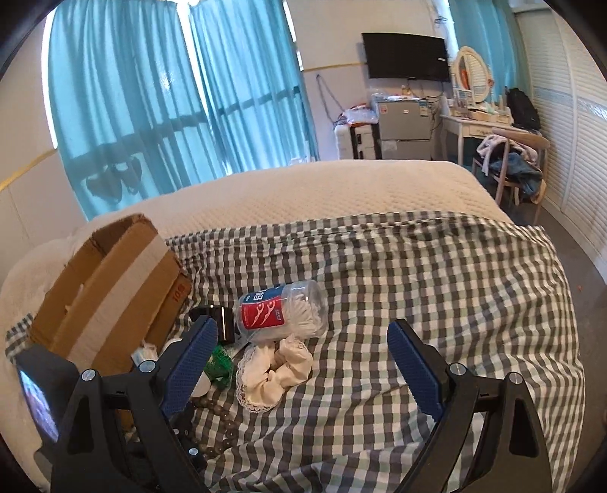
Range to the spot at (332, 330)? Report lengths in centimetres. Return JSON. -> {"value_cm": 24.1}
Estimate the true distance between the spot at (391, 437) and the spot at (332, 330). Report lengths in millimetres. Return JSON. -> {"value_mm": 131}
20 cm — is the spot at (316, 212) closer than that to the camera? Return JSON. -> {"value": false}
